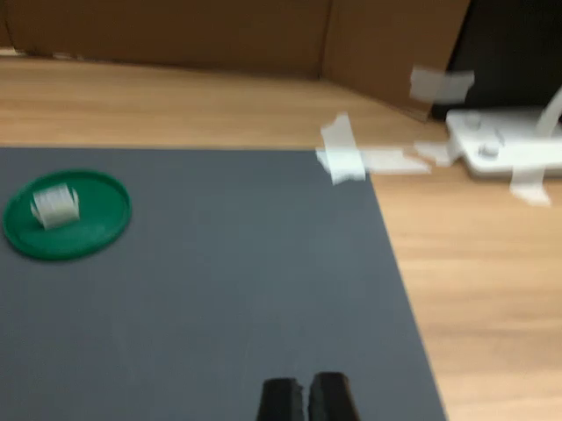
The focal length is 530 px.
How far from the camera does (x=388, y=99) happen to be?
546mm

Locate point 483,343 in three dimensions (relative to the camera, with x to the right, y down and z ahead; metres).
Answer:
(0.134, 0.088, 0.358)

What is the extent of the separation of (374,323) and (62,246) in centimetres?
22.3

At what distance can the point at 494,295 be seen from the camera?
388mm

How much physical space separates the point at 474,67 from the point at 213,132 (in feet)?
0.808

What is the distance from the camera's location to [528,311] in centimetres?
38.0

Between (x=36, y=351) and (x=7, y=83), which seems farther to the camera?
(x=7, y=83)

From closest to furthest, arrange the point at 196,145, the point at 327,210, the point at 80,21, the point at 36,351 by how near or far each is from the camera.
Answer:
the point at 36,351, the point at 327,210, the point at 196,145, the point at 80,21

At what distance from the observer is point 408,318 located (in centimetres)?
36.5

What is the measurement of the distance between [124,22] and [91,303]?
12.07 inches

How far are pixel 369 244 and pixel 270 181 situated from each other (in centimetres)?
10.0

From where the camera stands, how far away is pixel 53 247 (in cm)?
37.6

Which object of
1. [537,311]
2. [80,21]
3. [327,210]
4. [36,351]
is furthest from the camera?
[80,21]

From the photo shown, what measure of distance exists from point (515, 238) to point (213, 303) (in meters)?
0.247

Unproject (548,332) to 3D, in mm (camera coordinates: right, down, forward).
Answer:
(182, 83, 369)

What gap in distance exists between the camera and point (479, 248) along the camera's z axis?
42.0cm

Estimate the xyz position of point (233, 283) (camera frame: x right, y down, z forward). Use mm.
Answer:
(-34, 50, 372)

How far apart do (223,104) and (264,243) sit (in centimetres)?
18.5

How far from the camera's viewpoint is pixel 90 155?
45.2 centimetres

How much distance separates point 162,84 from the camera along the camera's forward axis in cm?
54.1

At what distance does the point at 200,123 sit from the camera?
19.69 inches

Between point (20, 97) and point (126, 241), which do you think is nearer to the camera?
point (126, 241)

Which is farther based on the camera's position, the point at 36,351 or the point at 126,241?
the point at 126,241
